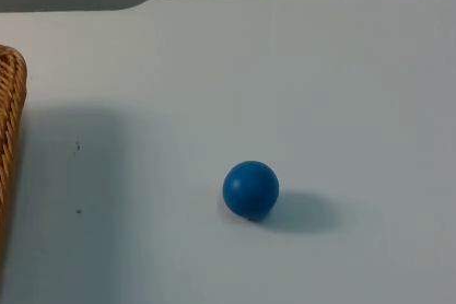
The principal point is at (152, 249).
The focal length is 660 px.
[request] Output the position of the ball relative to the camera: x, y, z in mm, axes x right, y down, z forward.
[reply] (72, -45, 496)
